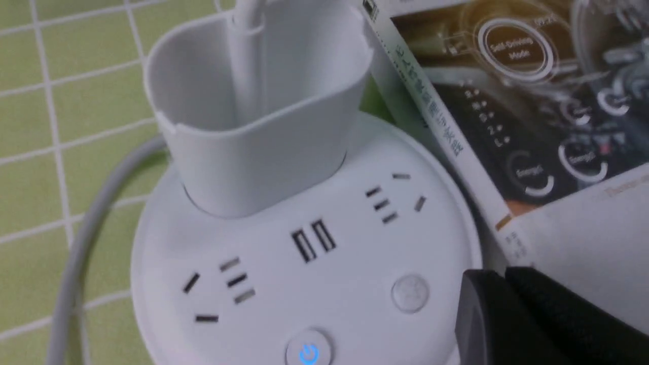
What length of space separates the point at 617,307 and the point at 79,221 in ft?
0.710

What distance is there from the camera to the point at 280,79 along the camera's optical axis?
173 millimetres

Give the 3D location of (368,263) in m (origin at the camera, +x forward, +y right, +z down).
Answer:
(0.171, 0.016, 0.028)

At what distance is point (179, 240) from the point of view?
0.168 meters

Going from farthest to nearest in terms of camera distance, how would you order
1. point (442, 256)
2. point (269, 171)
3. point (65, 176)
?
point (65, 176)
point (442, 256)
point (269, 171)

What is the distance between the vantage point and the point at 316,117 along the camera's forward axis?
14.1 cm

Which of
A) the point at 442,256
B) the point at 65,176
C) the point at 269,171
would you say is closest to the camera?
the point at 269,171

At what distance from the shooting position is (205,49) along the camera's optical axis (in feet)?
0.475

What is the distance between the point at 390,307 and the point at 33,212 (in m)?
0.157

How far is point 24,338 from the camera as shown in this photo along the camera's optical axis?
0.576 feet

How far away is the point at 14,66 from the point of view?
233 millimetres

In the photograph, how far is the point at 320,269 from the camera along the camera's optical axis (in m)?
0.168

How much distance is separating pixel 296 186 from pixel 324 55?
0.049 m

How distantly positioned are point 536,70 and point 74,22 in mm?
239

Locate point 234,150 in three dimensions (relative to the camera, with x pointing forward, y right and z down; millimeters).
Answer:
(133, -27, -11)

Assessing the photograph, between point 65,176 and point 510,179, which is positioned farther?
point 65,176

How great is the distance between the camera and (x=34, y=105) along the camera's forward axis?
22.4cm

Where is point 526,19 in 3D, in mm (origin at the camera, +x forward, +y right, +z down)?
(228, 99, -83)

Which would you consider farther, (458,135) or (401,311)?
(458,135)

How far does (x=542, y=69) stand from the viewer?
0.214 meters

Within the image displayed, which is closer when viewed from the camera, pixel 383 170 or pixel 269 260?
pixel 269 260

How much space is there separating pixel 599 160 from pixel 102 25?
25.5cm

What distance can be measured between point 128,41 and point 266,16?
13.7 centimetres
